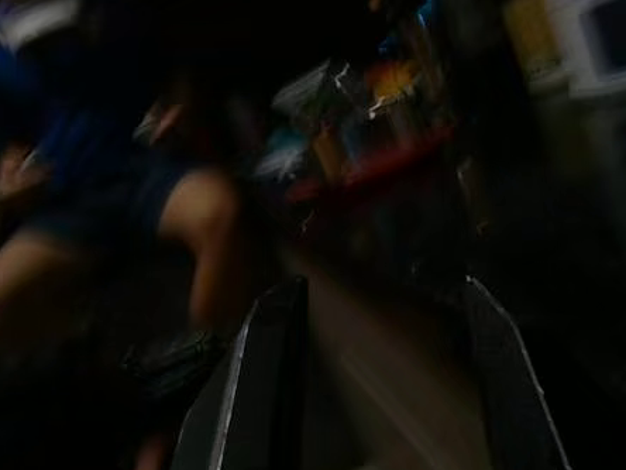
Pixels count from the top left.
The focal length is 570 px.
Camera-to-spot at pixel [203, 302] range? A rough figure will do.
110 centimetres
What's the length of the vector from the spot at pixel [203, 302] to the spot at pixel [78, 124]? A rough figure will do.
50 centimetres
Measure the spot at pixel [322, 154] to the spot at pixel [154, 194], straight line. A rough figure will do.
60 centimetres
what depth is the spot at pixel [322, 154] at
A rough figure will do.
69 centimetres
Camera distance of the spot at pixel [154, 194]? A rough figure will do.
119 centimetres
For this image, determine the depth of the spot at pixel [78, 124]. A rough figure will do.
126 centimetres
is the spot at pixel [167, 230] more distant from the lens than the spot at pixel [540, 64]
yep
